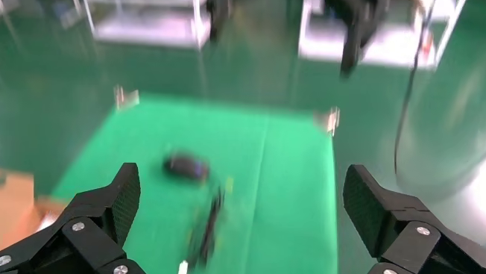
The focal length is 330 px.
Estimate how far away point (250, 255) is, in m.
0.519
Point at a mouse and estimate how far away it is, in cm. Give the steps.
Location: (185, 166)
Edge pixels: (164, 162), (210, 171)
Span in pixels = √((210 - 164)² + (171 - 162)²) = 47 px
True span ≈ 9.2 cm
Distance = focal length × true span / span in pixels = 330 × 9.2 / 47 = 64.6 cm
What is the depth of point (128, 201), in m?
0.141
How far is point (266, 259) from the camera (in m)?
0.515
